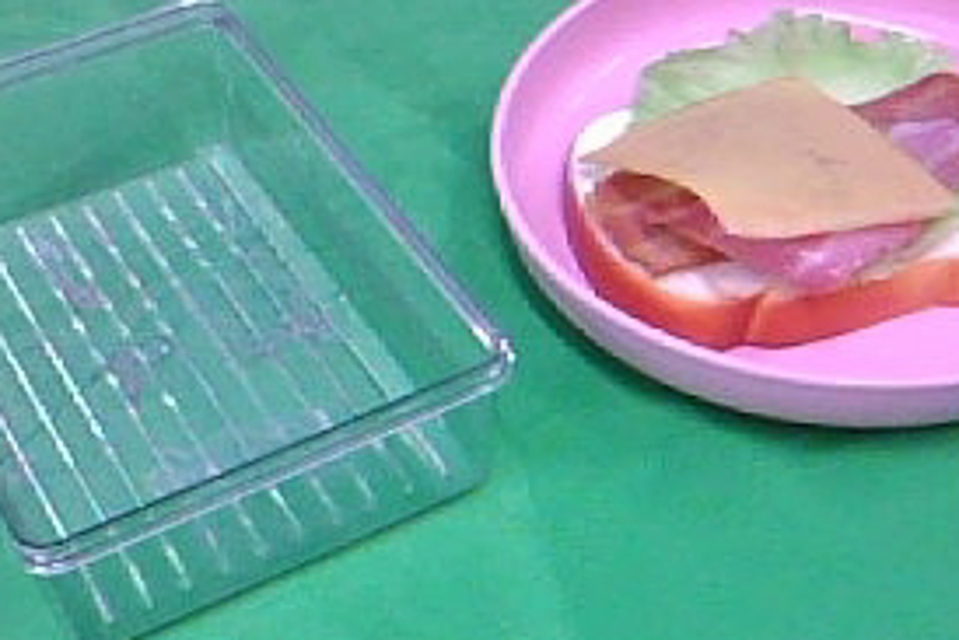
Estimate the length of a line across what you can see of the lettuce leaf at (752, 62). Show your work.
Physical size ≈ 9.2 cm
Edge pixels: (645, 71), (934, 48)
Size in pixels = √((934 - 645)² + (71 - 48)²) = 290 px
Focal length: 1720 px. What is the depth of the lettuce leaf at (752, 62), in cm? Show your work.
Depth = focal length · physical size / size in pixels = 1720 · 9.2 / 290 = 54.6 cm
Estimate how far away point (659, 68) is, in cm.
54.6
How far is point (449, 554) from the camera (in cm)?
45.6
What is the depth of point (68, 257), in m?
0.538
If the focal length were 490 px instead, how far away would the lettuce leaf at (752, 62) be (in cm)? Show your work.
Depth = focal length · physical size / size in pixels = 490 · 9.2 / 290 = 15.5 cm
